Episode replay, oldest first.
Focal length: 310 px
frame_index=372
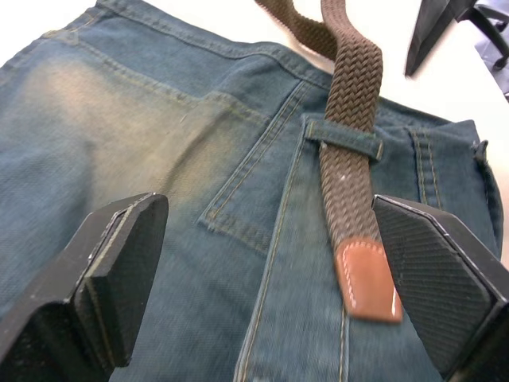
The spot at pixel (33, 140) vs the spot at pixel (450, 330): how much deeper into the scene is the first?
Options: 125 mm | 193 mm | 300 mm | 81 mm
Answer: 125 mm
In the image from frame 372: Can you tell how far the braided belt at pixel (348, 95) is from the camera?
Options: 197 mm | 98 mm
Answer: 197 mm
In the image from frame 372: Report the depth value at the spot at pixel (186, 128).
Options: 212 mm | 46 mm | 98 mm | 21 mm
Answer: 212 mm
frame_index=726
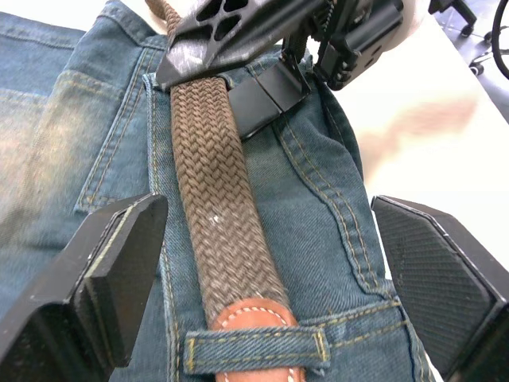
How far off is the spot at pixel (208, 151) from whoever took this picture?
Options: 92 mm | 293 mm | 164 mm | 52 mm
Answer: 164 mm
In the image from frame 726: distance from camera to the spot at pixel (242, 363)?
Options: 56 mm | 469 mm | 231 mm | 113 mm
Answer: 113 mm
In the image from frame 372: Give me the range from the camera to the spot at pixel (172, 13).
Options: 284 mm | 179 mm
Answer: 284 mm
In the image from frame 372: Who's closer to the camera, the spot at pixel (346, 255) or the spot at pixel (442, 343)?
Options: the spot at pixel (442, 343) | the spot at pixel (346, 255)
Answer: the spot at pixel (442, 343)
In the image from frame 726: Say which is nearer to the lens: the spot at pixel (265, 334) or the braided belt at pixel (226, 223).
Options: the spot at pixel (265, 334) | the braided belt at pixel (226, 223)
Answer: the spot at pixel (265, 334)
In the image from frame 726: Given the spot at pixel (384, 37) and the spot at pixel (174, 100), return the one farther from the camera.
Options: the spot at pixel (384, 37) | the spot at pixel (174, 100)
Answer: the spot at pixel (174, 100)
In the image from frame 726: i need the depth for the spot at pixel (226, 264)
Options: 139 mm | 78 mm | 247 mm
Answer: 139 mm
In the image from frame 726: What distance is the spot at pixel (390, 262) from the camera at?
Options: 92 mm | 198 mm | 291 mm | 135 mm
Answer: 92 mm
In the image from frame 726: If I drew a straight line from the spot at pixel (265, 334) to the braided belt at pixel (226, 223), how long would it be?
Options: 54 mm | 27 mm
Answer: 54 mm
